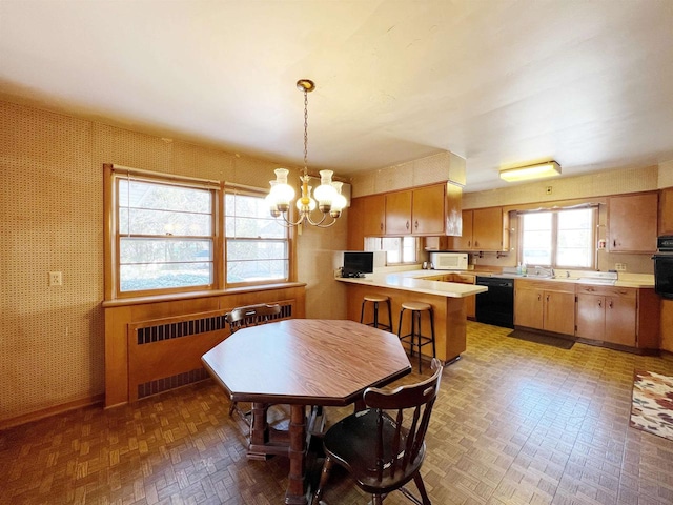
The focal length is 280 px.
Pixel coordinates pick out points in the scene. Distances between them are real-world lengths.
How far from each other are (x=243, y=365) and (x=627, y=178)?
555 centimetres

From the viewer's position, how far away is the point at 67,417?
233 centimetres

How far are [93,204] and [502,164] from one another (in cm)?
470

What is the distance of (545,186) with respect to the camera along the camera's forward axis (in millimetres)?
4785

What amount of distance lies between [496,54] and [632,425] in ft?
9.78

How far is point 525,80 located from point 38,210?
150 inches

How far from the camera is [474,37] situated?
57.2 inches

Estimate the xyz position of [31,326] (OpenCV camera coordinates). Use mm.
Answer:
(-2498, 606, 2264)

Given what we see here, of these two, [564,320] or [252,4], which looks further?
[564,320]

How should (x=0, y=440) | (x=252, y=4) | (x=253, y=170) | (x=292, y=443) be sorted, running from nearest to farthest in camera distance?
1. (x=252, y=4)
2. (x=292, y=443)
3. (x=0, y=440)
4. (x=253, y=170)

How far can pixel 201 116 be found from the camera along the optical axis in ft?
7.86

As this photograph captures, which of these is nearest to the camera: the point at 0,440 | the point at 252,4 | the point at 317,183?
the point at 252,4

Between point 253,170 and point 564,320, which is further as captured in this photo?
point 564,320

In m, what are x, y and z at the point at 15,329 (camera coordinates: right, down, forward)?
(-2.56, 0.62, 2.21)

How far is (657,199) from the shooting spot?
3.75 m

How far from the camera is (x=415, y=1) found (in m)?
1.26

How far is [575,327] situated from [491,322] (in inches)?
47.3

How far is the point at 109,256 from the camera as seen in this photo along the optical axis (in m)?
2.57

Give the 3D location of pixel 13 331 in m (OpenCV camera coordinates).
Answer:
(-2.57, 0.63, 2.20)

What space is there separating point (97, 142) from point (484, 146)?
152 inches

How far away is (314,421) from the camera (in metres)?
2.14

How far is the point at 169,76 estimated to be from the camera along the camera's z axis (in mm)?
1826

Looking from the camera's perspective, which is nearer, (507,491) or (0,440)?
(507,491)
